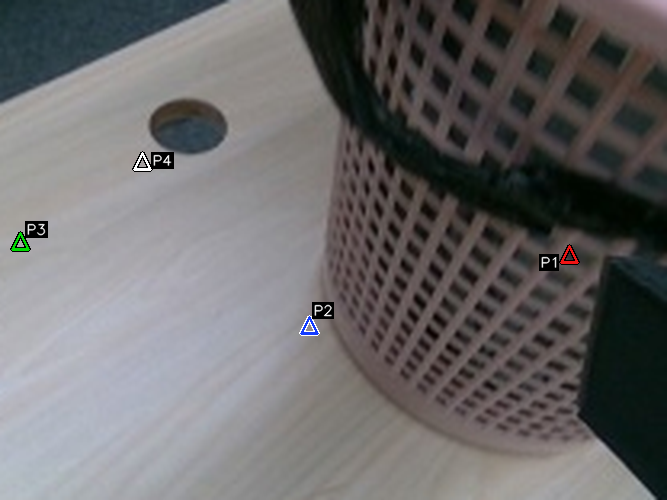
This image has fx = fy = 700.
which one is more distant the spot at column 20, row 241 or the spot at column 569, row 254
The spot at column 20, row 241
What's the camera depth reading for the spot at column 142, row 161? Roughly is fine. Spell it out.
Forty-two centimetres
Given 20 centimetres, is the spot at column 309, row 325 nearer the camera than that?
Nope
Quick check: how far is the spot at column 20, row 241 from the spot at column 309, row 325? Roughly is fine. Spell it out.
Seventeen centimetres
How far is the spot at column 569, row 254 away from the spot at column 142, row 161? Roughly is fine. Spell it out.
Twenty-nine centimetres
